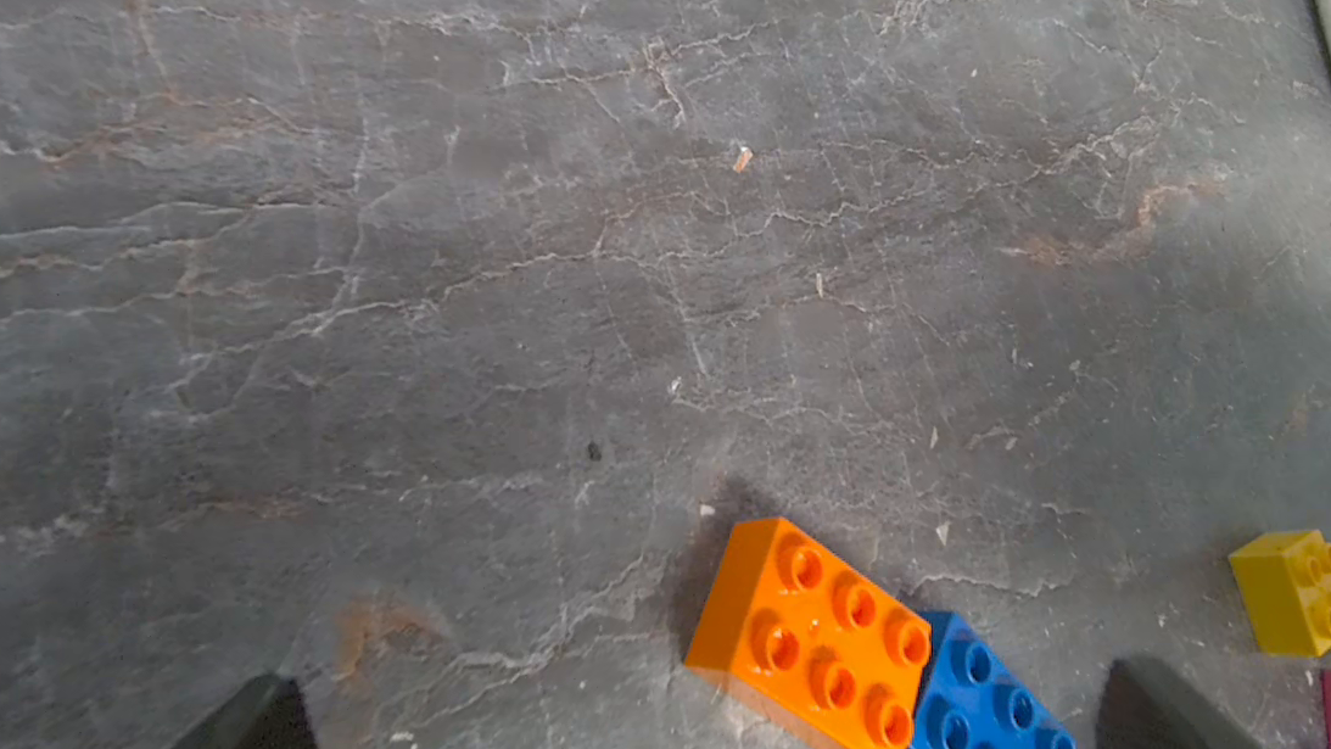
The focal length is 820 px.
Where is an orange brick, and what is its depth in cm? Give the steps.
Location: (809, 642)
Edges: (716, 580), (915, 706)
Span in pixels = sqrt((915 - 716)^2 + (706 - 580)^2) = 236 px
True span: about 5.2 cm
Depth = focal length * true span / span in pixels = 820 * 5.2 / 236 = 18.1 cm
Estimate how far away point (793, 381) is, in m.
0.215
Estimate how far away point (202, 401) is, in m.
0.145
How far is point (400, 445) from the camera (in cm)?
16.0
